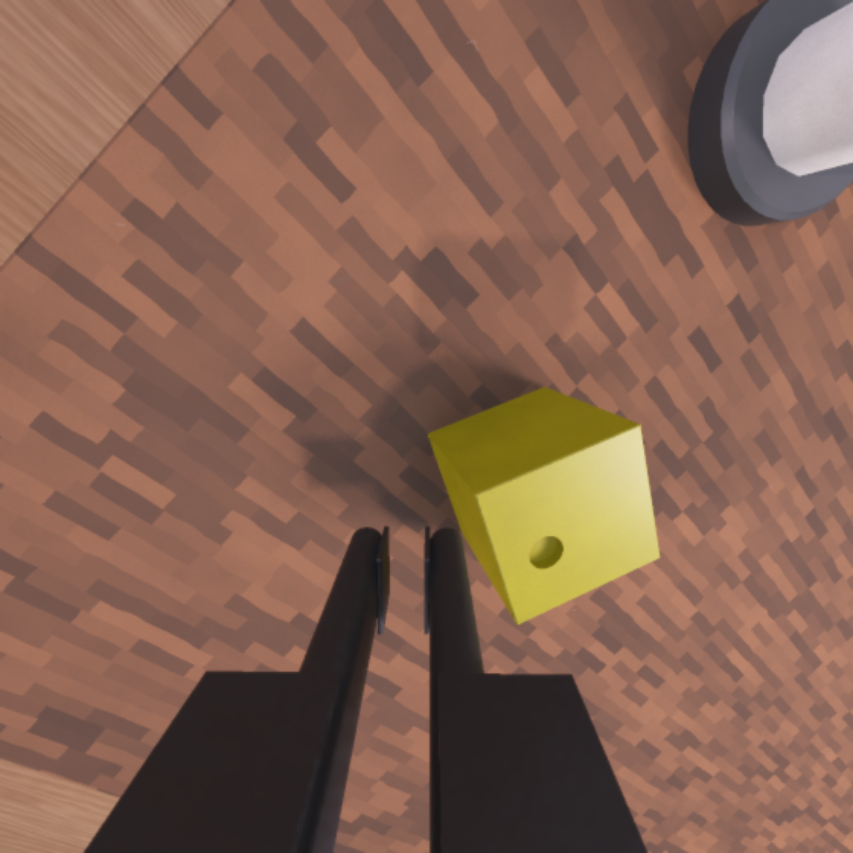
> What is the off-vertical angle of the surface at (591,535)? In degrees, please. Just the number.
90
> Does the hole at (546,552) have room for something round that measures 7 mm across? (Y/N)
Y.
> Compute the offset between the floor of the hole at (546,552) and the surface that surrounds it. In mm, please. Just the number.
5
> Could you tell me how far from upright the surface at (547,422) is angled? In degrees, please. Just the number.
0
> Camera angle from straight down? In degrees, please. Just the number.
21
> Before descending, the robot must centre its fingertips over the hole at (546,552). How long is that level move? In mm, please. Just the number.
62
